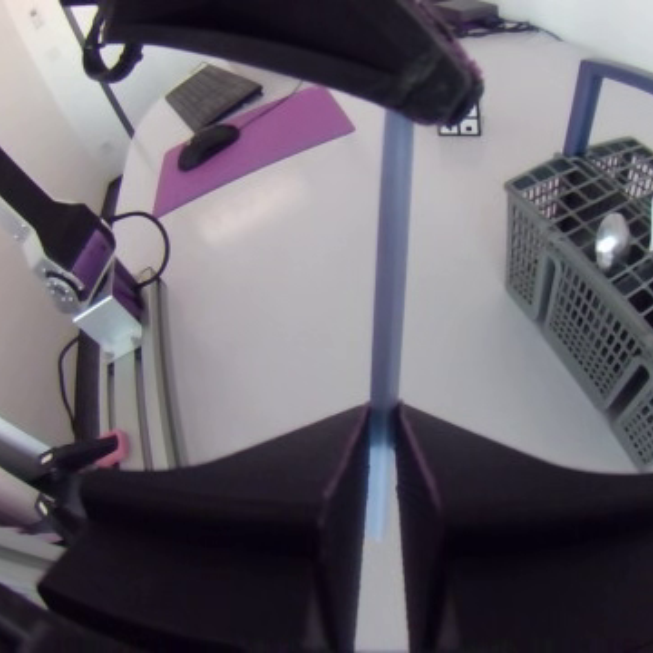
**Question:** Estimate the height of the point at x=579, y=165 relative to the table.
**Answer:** 4.7 in.

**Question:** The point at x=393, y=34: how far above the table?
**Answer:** 11.3 in.

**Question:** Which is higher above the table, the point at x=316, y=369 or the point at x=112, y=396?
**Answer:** The point at x=112, y=396.

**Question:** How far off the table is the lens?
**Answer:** 12.1 in.

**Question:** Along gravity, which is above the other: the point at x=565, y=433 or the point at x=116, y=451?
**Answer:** The point at x=116, y=451.

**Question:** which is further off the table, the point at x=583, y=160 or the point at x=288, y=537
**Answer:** The point at x=288, y=537.

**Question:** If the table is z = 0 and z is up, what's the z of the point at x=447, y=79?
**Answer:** 11.0 in.

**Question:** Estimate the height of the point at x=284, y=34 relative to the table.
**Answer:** 11.4 in.

